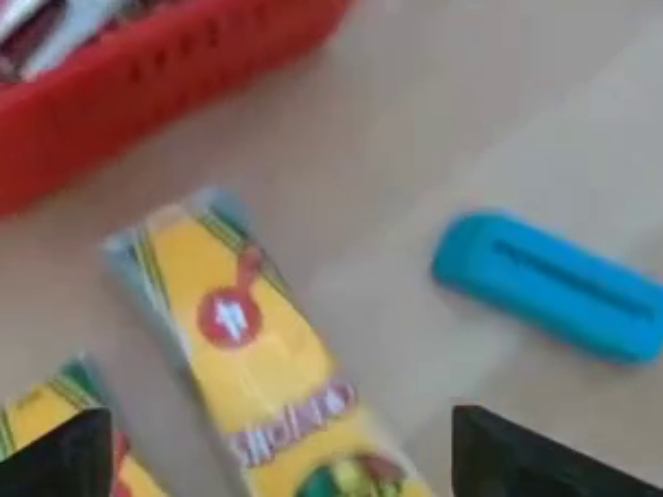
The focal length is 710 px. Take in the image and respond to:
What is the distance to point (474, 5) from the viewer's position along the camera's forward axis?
0.753 feet

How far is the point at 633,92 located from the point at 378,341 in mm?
108

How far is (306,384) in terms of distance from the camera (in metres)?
0.156

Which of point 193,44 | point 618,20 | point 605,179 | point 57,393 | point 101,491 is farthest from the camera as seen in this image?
point 618,20

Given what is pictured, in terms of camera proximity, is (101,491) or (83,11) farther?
(83,11)

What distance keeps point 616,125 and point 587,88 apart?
0.014 metres

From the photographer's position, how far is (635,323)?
185 millimetres

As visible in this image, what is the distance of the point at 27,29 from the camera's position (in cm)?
15.2

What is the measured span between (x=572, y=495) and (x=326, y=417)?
3.18 inches

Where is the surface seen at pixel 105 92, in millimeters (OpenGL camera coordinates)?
(-53, 37, -162)

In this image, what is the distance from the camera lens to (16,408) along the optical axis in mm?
143

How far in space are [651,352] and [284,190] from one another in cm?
9.9

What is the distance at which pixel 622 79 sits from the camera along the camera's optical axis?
225 mm

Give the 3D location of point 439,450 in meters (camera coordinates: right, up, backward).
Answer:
(0.026, -0.050, -0.176)

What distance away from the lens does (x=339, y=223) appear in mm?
196

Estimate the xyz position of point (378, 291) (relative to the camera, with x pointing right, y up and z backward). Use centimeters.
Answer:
(1.1, -1.1, -19.0)

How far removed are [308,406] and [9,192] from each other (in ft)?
0.309

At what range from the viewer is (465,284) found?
0.189 metres

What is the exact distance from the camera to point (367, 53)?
0.218 meters

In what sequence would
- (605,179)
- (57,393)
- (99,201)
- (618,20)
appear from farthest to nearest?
(618,20)
(605,179)
(99,201)
(57,393)

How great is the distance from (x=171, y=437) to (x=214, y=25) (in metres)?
0.098

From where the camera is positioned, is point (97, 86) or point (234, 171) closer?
point (97, 86)

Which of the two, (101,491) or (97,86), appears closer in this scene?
(101,491)
